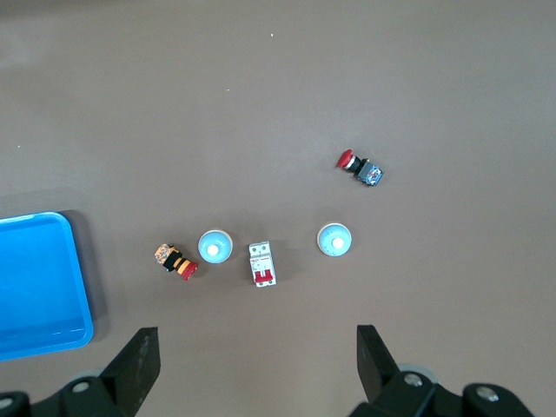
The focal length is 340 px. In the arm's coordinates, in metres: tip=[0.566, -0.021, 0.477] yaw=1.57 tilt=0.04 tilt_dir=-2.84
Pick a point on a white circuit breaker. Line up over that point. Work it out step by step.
White circuit breaker: at (259, 251)
Where the gripper would land: (274, 221)
Offset right in the picture ≈ -0.027 m
Offset up in the picture ≈ -0.050 m
Picture right, in the arm's axes = (cos(yaw), sin(yaw)) = (cos(1.57), sin(1.57)) = (0.001, 1.000)
Picture up, in the arm's axes = (-sin(yaw), cos(yaw)) = (-1.000, 0.001)
Move = offset right × picture right + offset up × picture up = -0.027 × (0.001, 1.000) + (-0.050) × (-1.000, 0.001) = (0.050, -0.027) m
New position = tip + move = (0.566, -0.021) + (0.050, -0.027) = (0.616, -0.048) m
Length of the move = √(0.050² + (-0.027)²) = 0.057 m
Lined up already (within 0.02 m)? 0.057 ≥ 0.02, so no
